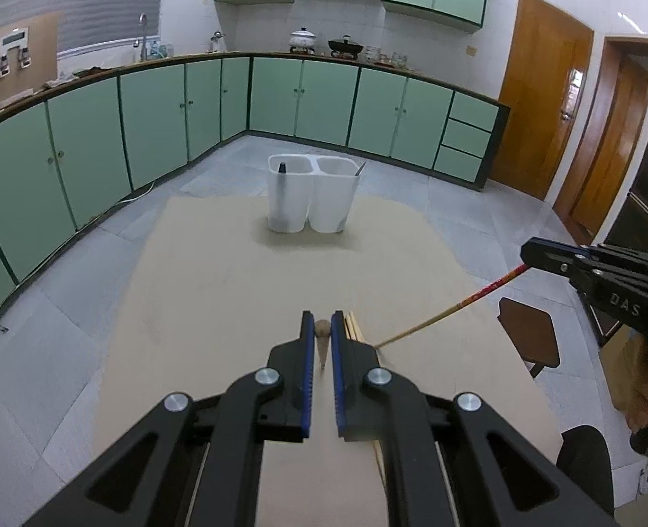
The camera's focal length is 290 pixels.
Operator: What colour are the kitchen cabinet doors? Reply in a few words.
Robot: Light green
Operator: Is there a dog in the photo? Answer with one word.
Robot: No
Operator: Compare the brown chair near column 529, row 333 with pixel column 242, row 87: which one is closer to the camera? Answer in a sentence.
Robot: Pretty sure it's the brown chair near column 529, row 333.
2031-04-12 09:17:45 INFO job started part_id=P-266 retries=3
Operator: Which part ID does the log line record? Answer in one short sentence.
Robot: The part ID is P-266.
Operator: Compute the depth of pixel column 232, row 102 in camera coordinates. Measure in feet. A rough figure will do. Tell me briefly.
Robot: Looks like 7 feet.
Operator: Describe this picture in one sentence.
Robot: A black gripper holds a thin stick above a pale table with a white two-part holder on it, in a kitchen, while another black gripper on the right holds a stick with a red end.
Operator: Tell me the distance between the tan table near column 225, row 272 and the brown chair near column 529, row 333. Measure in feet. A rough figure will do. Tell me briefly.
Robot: Around 3 feet.
